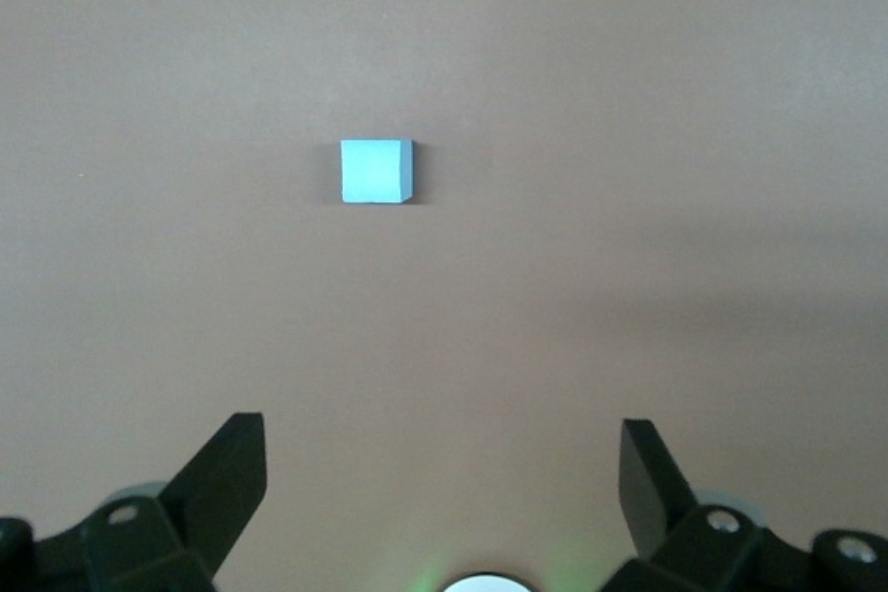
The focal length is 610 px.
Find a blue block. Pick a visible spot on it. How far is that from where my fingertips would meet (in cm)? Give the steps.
Where the fingertips would meet: at (443, 453), depth ≈ 16.4 cm
Blue block: at (377, 167), depth ≈ 58.2 cm
Forward = object depth - fingertip depth = 58.2 - 16.4 = 41.8 cm
Right of the fingertips ≈ -9.0 cm
Down from the fingertips ≈ -11.7 cm
Distance = sqrt(forward^2 + right^2 + down^2) = sqrt(41.8^2 + (-9.0)^2 + (-11.7)^2) = 44.3 cm
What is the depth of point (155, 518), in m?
0.104
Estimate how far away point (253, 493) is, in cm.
14.5
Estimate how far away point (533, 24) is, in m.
0.613
